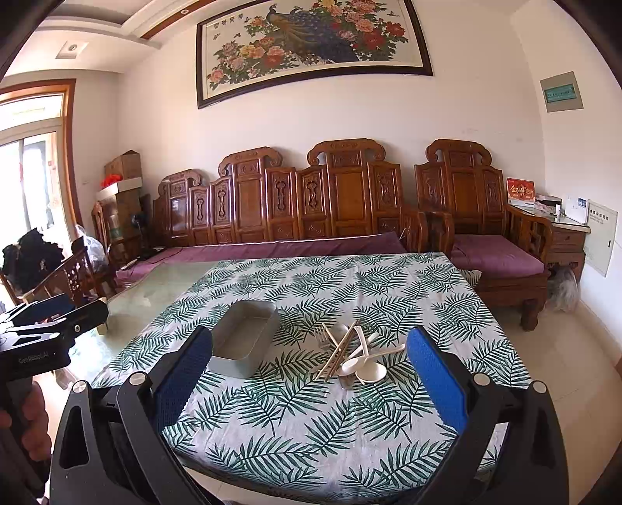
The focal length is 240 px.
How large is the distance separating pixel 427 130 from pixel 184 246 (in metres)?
2.076

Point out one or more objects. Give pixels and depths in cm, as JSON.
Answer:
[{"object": "grey rectangular metal tray", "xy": [244, 338], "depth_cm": 53.5}, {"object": "leaf-patterned tablecloth", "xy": [311, 408], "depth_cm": 34.5}]

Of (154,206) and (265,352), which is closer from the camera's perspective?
(265,352)

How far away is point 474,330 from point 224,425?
1.807ft

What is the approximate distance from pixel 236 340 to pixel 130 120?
8.752 ft

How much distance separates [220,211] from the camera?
1.736 metres

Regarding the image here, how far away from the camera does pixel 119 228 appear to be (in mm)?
1595

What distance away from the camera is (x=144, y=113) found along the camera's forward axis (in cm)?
160.8

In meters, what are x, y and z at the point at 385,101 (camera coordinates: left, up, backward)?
(-0.515, 1.092, -1.306)

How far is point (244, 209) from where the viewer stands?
5.541ft

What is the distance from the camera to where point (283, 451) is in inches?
10.62

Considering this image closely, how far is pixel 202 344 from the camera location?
3.99 inches

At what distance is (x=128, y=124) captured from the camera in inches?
65.82

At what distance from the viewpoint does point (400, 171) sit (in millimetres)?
1447

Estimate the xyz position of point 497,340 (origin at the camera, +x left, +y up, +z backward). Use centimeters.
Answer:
(-42.1, -17.4, -39.2)

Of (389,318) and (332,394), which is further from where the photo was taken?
(389,318)

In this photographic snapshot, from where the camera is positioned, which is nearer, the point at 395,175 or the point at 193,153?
the point at 395,175

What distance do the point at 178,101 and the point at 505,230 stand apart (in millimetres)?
2805
